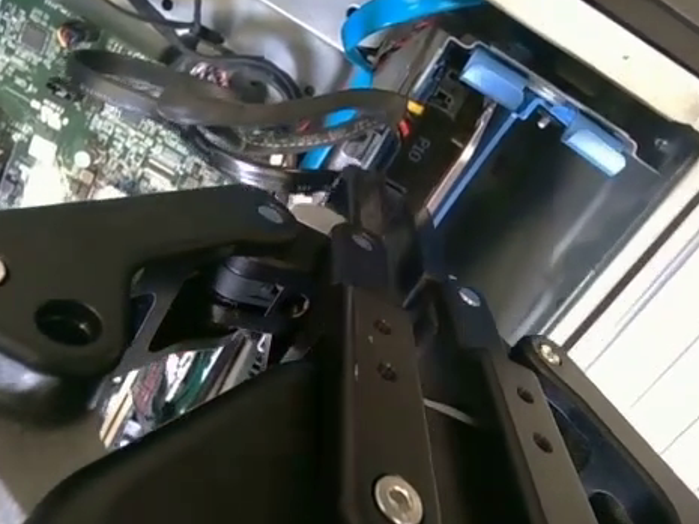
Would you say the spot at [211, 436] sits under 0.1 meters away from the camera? yes
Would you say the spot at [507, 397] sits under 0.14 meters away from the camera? yes
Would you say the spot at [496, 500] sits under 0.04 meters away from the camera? no
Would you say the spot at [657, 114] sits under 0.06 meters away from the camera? no
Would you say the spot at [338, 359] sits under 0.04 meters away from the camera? no
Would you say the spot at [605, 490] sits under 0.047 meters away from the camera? no
